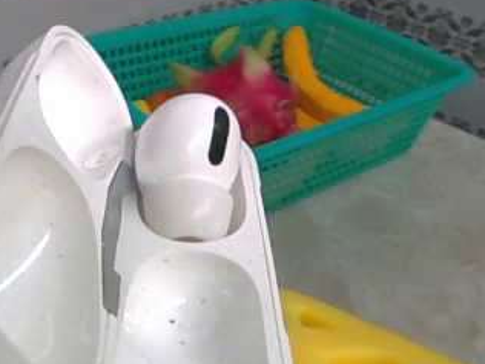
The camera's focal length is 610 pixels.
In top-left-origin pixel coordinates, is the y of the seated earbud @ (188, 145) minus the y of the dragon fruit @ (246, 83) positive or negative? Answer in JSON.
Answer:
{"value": "positive"}
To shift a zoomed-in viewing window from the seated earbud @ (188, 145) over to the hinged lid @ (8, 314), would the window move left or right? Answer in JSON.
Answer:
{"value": "left"}
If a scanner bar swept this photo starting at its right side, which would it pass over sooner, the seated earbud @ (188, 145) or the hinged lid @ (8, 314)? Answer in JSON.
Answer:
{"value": "the seated earbud"}
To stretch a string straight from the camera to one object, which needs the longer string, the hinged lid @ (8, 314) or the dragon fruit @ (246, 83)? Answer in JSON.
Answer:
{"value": "the dragon fruit"}
